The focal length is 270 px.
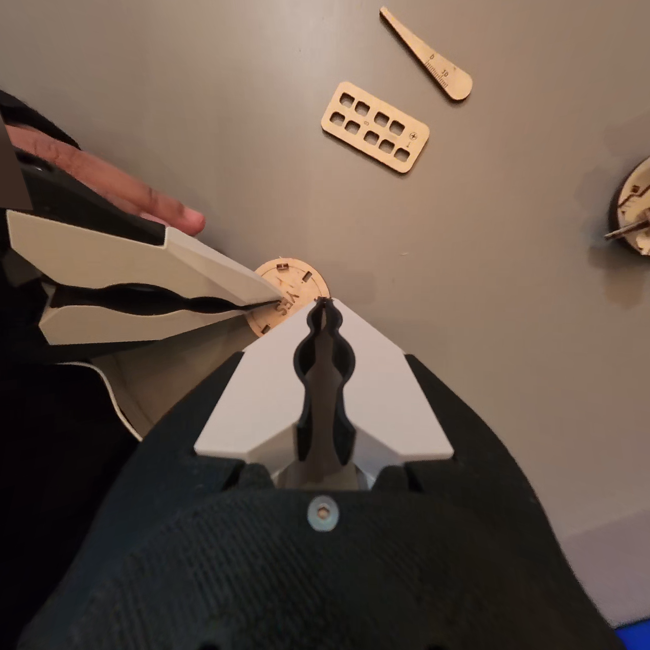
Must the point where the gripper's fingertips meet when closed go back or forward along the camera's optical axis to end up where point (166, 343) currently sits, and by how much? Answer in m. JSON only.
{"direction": "forward", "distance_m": 0.025}

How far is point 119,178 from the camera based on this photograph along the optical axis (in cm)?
11.9

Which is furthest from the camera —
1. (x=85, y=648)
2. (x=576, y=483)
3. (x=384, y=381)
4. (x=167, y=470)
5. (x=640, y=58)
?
(x=576, y=483)

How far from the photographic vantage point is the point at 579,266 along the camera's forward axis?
14.3 centimetres

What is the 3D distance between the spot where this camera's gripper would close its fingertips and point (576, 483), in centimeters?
18.1

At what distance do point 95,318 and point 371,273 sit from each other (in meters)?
0.134

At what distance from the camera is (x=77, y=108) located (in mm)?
162

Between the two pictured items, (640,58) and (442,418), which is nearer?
(442,418)

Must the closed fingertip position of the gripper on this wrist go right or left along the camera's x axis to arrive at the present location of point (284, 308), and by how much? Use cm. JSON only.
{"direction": "left", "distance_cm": 2.4}

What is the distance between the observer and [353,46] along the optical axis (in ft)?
0.462

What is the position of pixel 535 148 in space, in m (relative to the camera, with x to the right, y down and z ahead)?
(0.106, -0.089, 0.138)

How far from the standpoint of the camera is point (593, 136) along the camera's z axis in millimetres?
134

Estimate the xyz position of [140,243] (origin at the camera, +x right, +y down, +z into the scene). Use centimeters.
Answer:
(-6.8, -3.0, 10.0)

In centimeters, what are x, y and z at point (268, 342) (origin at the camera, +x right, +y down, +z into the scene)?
(-2.1, 0.6, 10.0)

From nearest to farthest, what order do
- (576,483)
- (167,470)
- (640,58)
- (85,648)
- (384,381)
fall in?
(85,648), (167,470), (384,381), (640,58), (576,483)

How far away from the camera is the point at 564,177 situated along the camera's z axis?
0.138 m

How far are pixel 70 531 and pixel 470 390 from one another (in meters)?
0.251

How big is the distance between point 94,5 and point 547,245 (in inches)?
11.08

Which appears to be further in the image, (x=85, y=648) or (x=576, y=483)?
(x=576, y=483)

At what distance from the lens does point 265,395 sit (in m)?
0.078

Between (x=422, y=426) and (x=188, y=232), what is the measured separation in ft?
0.455

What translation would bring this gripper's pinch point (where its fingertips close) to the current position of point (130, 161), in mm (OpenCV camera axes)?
(-116, -83, 10)

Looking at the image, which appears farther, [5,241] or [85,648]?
[5,241]

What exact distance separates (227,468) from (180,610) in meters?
0.023

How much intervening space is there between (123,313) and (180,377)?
0.072m

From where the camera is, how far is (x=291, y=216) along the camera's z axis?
15.7 cm

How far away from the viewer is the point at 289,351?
9.5cm
